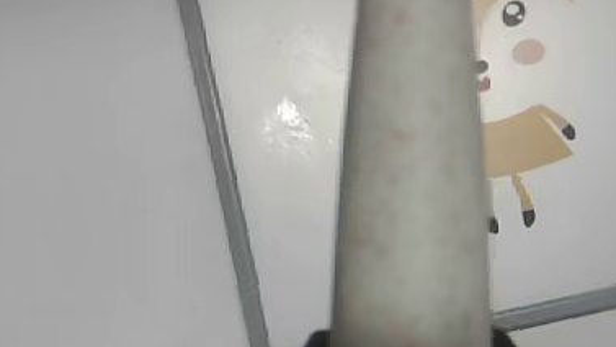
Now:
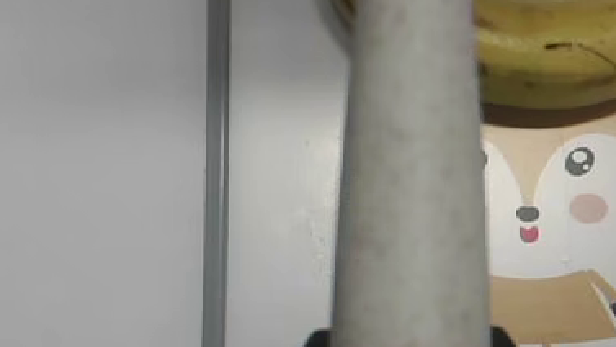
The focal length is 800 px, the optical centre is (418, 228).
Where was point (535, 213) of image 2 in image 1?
[484, 65]
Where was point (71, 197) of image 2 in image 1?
[83, 126]
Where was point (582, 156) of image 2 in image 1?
[515, 8]
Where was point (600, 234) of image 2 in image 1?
[541, 73]
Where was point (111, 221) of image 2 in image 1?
[123, 141]
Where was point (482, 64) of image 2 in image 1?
out of view
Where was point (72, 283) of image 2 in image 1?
[102, 200]
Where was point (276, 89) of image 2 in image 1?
out of view
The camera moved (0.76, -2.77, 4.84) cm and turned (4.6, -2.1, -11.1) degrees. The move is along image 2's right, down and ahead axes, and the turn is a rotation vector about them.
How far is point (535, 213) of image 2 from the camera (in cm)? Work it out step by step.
Match in image 1: (484, 65)
Lens distortion: small
Corrected for the turn = (484, 65) rotated by (-4.6, 2.1, 11.1) degrees = (536, 148)
Disparity in y = 148 - 213 = -65 px
Pixels from centre = 148 - 228 = -80 px
Depth = (focal length * move down - pixels from centre * move ahead) / disparity = (800 * (-2.77) - (-80) * 4.84) / (-65) = (-2216 - (-387.2)) / (-65) = -1828.8 / (-65) = 28.1 cm
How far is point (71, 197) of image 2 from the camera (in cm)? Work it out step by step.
Match in image 1: (83, 126)
Lens distortion: small
Corrected for the turn = (83, 126) rotated by (-4.6, 2.1, 11.1) degrees = (139, 133)
Disparity in x = 139 - 71 = 68 px
Pixels from centre = 139 - 418 = -279 px
Depth = (focal length * move right - pixels from centre * move ahead) / disparity = (800 * 0.76 - (-279) * 4.84) / 68 = (608 - (-1350.36)) / 68 = 1958.36 / 68 = 28.8 cm
